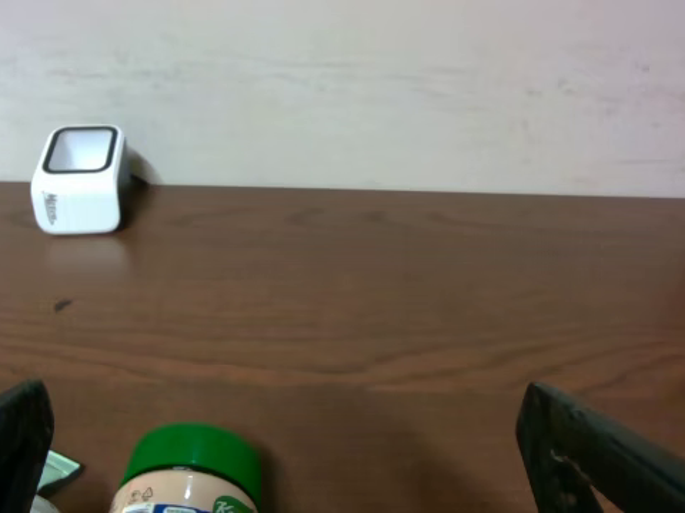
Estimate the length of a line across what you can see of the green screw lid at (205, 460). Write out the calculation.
Real size ≈ 5.9 cm
Opposite edges: (135, 449), (260, 470)
Size in pixels = sqrt((260 - 135)^2 + (470 - 449)^2) = 127 px
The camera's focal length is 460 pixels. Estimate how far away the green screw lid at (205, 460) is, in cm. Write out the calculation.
Depth = focal length * real size / size in pixels = 460 * 5.9 / 127 = 21.4 cm
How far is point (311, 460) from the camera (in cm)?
27.2
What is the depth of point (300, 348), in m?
0.36
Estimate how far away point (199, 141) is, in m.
0.60
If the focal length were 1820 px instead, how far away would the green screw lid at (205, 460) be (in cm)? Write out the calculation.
Depth = focal length * real size / size in pixels = 1820 * 5.9 / 127 = 84.6 cm
